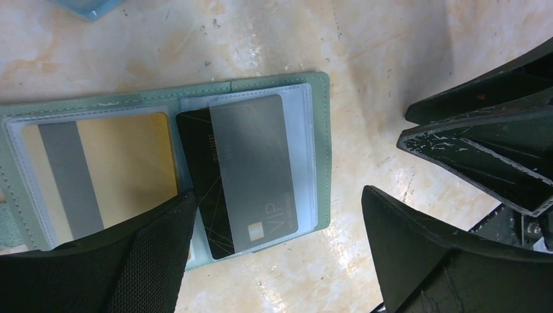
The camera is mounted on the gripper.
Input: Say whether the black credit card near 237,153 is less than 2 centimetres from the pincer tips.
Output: no
